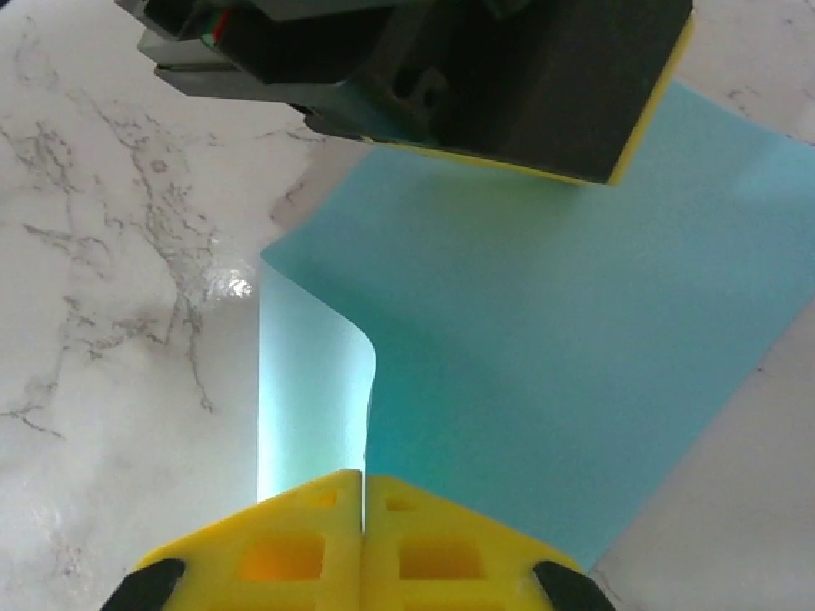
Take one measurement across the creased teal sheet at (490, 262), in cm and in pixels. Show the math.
True size ≈ 10.1 cm
Opposite edges: (339, 189), (740, 383)
Size in the image = √((740 − 339)² + (383 − 189)²) = 445 px
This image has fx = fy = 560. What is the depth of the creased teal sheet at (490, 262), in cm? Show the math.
Depth = focal length × true size ÷ size in the image = 560 × 10.1 ÷ 445 = 12.7 cm
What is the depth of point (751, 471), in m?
0.110
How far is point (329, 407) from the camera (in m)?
0.128
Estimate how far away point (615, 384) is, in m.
0.120
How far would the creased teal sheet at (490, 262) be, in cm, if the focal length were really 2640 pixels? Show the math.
Depth = focal length × true size ÷ size in the image = 2640 × 10.1 ÷ 445 = 59.9 cm
